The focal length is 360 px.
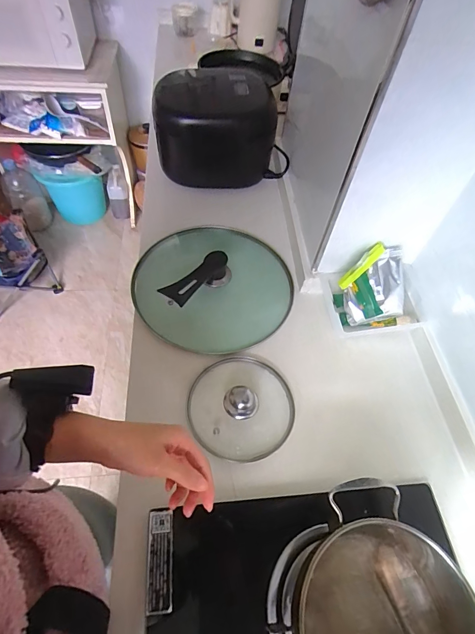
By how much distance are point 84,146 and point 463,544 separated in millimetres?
1678

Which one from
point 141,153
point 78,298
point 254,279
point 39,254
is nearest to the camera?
point 254,279

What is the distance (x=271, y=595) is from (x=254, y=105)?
2.893ft

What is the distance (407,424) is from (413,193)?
0.384 metres

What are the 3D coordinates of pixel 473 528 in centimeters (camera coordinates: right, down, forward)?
(34.1, 30.5, 52.0)

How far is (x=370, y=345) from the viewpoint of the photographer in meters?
0.648

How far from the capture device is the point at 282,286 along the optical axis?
808mm

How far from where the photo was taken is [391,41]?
446mm

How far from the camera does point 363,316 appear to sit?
26.33 inches

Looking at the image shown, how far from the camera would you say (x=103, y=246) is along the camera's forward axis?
1.716 meters

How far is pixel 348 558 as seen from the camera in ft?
1.378

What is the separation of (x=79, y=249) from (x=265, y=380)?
136.9cm

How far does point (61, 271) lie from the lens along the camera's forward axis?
1.561 meters

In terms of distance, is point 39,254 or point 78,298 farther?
point 78,298

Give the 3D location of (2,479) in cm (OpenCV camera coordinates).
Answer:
(-20.5, 14.2, 31.5)

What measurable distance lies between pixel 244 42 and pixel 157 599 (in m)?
1.775

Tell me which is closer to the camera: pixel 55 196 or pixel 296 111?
pixel 296 111

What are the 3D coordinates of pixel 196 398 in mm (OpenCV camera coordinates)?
(-66, 131, 579)

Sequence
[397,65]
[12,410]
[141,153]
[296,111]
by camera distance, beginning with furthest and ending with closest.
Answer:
[141,153]
[296,111]
[397,65]
[12,410]

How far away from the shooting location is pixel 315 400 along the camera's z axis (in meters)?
0.611

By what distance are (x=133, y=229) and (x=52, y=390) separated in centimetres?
153.6

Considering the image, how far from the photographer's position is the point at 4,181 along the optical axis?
1.528 m

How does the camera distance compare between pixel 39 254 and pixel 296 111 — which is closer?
pixel 296 111
